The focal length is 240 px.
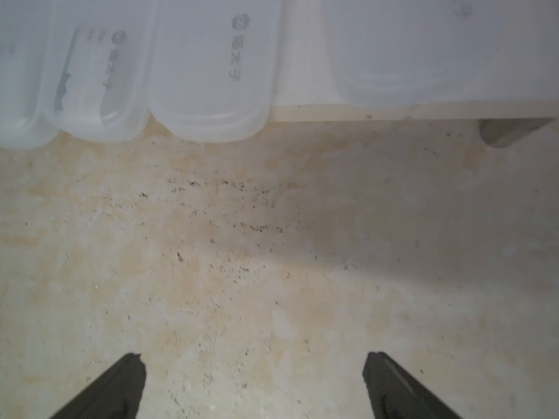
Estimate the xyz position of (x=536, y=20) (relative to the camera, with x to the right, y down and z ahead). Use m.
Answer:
(0.128, -0.089, 0.137)

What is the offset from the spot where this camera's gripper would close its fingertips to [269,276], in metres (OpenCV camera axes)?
(0.001, -0.003, 0.099)

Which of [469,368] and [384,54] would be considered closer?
[384,54]

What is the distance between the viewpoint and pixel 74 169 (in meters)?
0.226

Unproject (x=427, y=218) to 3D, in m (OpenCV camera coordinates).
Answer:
(0.109, 0.006, 0.189)

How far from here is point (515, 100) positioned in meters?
0.131

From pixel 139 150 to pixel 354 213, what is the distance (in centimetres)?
20.7

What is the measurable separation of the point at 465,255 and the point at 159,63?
247 mm

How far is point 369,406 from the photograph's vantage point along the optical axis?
17.2 cm

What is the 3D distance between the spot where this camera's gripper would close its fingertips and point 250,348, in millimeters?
106

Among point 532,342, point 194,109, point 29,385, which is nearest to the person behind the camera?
point 194,109

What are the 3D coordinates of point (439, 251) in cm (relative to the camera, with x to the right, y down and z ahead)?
(11.6, 2.9, 18.4)

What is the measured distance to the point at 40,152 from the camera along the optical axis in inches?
9.22

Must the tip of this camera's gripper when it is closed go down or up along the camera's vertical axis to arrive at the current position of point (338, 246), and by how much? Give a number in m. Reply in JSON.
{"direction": "up", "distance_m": 0.027}

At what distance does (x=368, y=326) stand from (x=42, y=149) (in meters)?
0.361

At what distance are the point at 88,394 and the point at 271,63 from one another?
0.545 feet

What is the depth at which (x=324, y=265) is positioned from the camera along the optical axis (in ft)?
0.622

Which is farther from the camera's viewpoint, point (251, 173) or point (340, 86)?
point (251, 173)

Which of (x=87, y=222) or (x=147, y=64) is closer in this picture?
(x=147, y=64)

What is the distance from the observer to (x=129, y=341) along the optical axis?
0.193m

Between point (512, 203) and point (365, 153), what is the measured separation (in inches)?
4.07

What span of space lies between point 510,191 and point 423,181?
56 millimetres

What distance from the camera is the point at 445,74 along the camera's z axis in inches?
5.39

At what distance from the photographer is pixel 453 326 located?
0.576 ft

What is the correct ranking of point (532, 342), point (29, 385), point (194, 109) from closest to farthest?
point (194, 109) → point (532, 342) → point (29, 385)

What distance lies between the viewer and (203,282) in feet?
0.642

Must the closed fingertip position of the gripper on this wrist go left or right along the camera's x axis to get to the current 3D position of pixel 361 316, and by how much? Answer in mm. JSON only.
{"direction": "right", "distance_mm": 70}
